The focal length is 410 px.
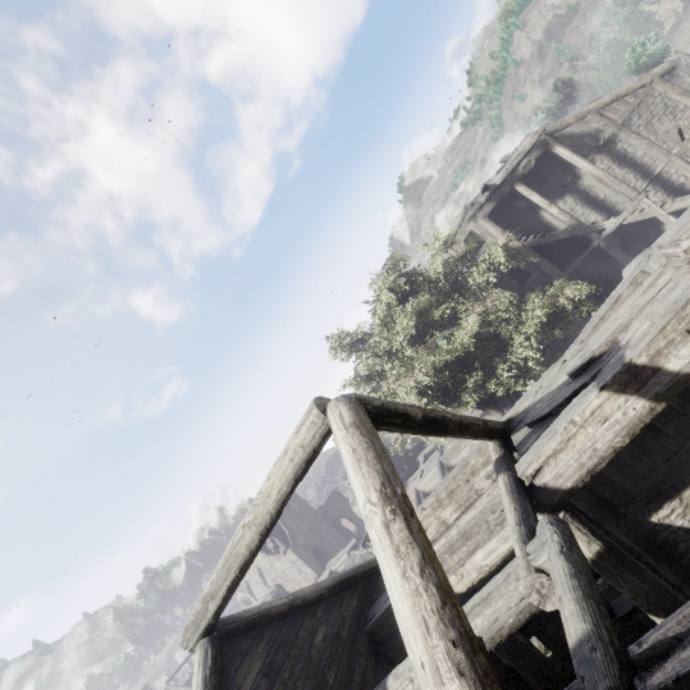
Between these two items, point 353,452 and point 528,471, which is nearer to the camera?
point 353,452

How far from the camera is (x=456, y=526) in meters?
7.63

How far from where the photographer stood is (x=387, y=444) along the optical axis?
30424mm

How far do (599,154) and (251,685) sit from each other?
25.4m

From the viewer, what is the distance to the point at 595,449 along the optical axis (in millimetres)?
6412

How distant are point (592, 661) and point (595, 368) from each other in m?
4.97

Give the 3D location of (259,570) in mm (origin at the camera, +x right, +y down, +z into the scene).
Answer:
(-10862, 28395, 51986)

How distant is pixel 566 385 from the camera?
7843 millimetres

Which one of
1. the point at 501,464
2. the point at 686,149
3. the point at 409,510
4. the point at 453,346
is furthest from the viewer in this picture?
the point at 686,149

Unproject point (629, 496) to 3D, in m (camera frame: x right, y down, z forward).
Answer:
(6.03, 3.20, 8.97)

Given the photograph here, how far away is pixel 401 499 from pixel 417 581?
750mm

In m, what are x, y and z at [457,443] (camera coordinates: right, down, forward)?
(6.46, 5.66, 23.91)

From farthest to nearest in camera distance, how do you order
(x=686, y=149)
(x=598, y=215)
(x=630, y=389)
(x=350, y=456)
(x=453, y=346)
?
(x=598, y=215) → (x=686, y=149) → (x=453, y=346) → (x=630, y=389) → (x=350, y=456)

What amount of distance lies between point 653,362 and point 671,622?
4.07 meters

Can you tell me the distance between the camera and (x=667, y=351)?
237 inches

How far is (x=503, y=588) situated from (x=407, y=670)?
2035 mm

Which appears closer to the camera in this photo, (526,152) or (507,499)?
(507,499)

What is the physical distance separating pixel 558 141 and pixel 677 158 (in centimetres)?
530

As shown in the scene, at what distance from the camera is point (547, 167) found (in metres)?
21.8

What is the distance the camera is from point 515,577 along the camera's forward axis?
199 inches

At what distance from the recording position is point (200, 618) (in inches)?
255

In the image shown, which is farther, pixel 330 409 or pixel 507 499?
pixel 507 499

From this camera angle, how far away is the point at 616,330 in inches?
288
